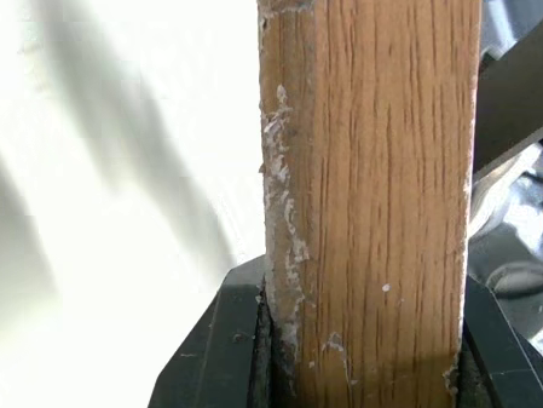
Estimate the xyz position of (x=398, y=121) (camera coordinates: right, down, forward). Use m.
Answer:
(0.016, -0.010, 0.061)

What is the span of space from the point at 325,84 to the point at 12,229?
0.128m

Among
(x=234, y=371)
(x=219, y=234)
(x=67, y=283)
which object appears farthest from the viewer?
(x=219, y=234)

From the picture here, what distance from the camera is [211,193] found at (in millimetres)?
322

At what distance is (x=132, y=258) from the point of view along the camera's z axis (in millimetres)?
213

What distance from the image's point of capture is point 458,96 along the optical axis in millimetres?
61

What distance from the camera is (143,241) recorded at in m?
0.226

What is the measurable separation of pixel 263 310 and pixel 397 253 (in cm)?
2.4

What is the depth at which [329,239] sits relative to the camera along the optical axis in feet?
0.205

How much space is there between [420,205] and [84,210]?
160 millimetres

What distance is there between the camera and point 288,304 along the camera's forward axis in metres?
0.065

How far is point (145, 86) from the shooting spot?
279mm

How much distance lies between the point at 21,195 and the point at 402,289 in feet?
0.459

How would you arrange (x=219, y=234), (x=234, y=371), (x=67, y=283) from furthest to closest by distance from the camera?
(x=219, y=234) > (x=67, y=283) > (x=234, y=371)

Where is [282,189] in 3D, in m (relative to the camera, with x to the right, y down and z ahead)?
(0.001, -0.002, 0.064)

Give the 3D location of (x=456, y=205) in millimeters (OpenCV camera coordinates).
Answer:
(24, 0, 62)

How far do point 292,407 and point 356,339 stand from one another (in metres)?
0.015

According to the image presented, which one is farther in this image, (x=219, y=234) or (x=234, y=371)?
(x=219, y=234)

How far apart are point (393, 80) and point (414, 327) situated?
3.3cm

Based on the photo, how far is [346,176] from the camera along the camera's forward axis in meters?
0.062

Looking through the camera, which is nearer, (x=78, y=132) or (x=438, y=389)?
(x=438, y=389)

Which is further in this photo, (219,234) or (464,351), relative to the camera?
(219,234)

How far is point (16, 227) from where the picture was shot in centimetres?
15.4
